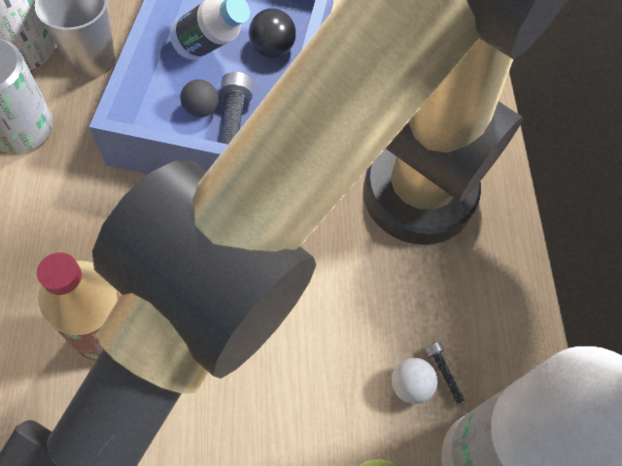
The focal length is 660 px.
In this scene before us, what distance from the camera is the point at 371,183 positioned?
69.8cm

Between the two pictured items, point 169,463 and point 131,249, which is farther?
point 169,463

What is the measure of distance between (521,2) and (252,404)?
0.45 meters

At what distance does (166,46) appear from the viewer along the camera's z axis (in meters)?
0.80

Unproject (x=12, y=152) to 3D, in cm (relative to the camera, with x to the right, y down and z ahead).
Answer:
(-33.0, -8.8, 72.4)

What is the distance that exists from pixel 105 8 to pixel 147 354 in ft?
1.54

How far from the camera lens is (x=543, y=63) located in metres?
1.17

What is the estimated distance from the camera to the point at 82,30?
69.8cm

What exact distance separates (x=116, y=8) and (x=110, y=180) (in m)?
0.25

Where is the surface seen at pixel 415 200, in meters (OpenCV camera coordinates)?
(0.108, -0.034, 0.677)

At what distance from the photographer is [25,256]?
67.8cm

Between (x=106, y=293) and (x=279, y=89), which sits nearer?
(x=279, y=89)

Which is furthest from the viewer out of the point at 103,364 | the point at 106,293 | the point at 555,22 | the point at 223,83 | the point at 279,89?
the point at 555,22

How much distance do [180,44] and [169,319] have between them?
47.4cm

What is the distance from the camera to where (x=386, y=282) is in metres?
0.69

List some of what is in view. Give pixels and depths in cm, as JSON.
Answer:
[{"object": "bolt", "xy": [235, 100], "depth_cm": 74.1}, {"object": "ball", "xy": [272, 32], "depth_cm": 75.7}, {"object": "bottle", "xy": [75, 301], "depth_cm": 51.2}]

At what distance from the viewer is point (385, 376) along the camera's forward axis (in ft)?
2.12

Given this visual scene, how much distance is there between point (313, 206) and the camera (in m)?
0.37
